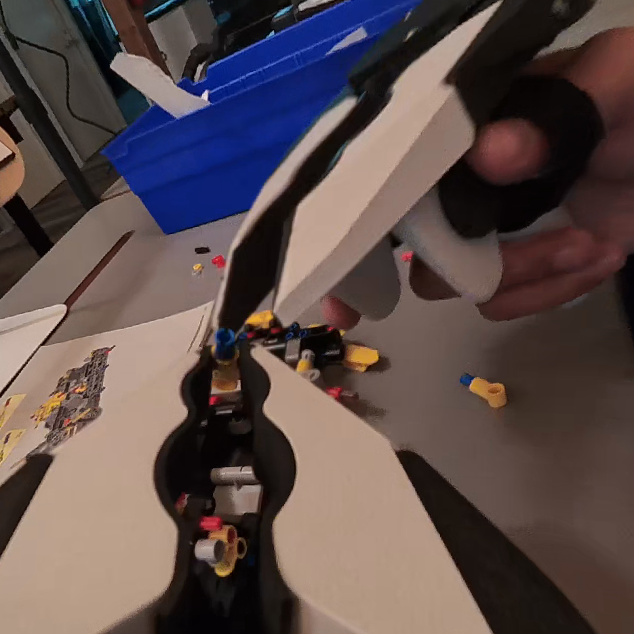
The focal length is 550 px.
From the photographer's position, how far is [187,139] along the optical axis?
19.94 inches

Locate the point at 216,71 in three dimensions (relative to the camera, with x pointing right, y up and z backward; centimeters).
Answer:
(-12.4, 28.1, -67.9)

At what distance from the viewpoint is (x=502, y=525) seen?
19.9 cm

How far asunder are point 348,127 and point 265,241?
0.053 m

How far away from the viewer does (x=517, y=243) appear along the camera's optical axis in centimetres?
20.7

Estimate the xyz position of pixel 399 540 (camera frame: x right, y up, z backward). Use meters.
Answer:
(0.012, -0.032, -0.078)

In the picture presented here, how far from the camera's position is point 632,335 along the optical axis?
0.254 metres

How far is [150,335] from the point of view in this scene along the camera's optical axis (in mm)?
411

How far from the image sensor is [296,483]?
0.285 feet

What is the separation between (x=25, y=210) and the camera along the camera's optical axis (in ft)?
7.474

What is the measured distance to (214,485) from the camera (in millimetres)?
230

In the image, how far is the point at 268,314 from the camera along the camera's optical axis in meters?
0.314

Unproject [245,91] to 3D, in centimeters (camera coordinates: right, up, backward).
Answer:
(-6.2, 17.7, -47.0)
